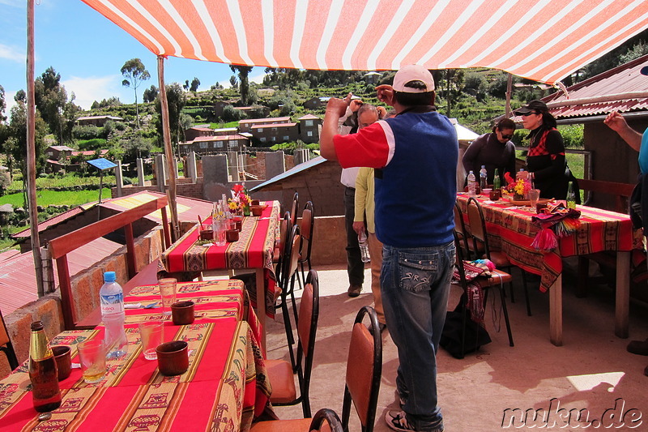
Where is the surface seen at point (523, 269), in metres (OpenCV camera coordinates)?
(1.73, 0.46, 4.25)

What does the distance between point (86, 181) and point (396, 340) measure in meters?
60.3

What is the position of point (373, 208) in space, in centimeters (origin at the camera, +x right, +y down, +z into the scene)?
(40, -6, 396)

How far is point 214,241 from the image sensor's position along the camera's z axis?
3.99 meters

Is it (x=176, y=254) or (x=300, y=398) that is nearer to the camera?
(x=300, y=398)

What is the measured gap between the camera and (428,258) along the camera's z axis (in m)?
2.33

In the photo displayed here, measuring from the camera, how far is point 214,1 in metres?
3.38

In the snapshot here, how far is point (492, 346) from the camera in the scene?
3852 mm

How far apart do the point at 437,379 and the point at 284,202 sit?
609 centimetres

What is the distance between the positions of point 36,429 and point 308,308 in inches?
45.9

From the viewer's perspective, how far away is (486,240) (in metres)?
4.43

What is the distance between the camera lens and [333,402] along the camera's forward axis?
3.11m

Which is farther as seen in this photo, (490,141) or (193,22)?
(490,141)

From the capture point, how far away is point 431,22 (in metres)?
3.70

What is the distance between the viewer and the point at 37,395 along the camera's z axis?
1.42 meters

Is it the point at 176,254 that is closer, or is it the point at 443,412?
the point at 443,412

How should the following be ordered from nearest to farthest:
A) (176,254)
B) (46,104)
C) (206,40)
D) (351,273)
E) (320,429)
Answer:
(320,429) < (176,254) < (206,40) < (351,273) < (46,104)

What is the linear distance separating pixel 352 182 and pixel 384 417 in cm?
245

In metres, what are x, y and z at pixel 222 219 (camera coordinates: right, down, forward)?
(-0.84, 0.03, 4.02)

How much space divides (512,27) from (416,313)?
2508mm

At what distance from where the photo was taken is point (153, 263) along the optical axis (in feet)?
16.5

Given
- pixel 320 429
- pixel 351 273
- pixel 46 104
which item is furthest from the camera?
pixel 46 104

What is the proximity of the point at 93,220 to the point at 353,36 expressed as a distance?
7763 millimetres
